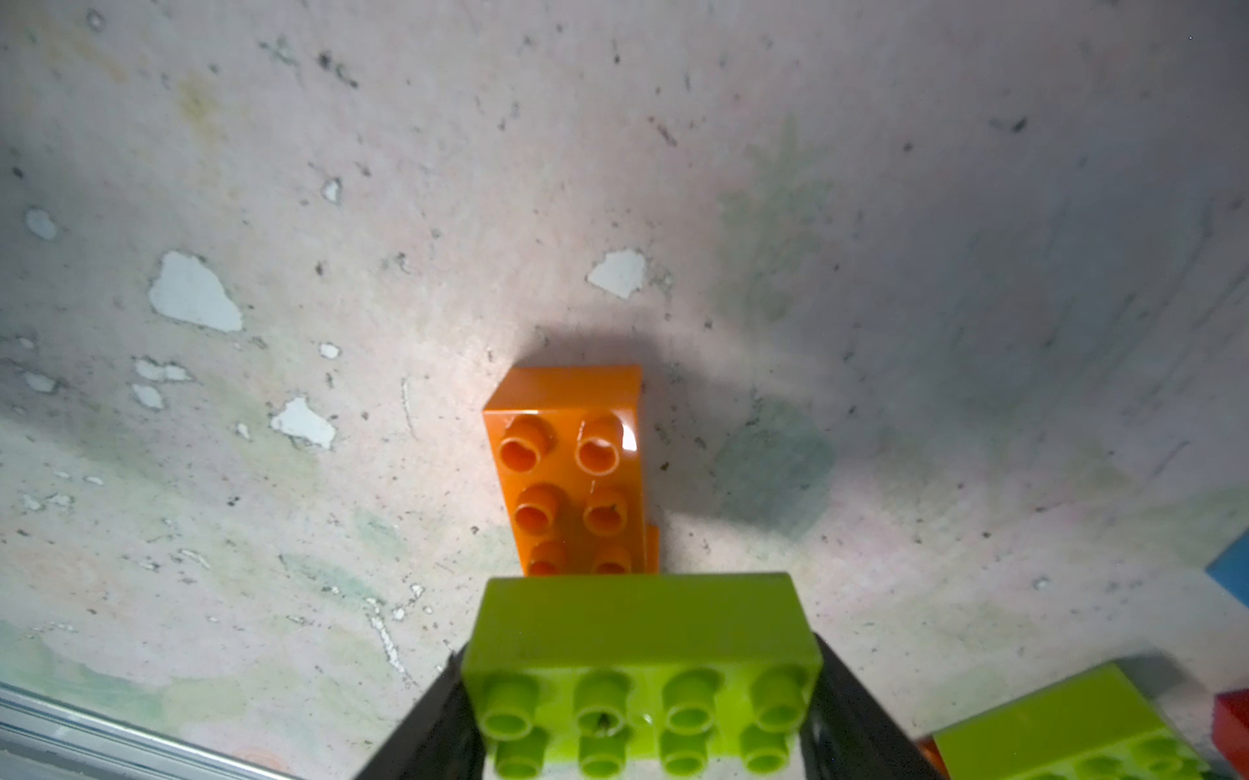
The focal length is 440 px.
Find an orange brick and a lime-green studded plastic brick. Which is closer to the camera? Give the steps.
Orange brick: at (561, 415), depth ≈ 8.9 cm
Lime-green studded plastic brick: at (613, 670), depth ≈ 6.8 cm
Depths: 6.8 < 8.9
Closer: lime-green studded plastic brick
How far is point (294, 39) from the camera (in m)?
0.080
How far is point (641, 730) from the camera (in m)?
0.076
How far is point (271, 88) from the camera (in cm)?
8.4
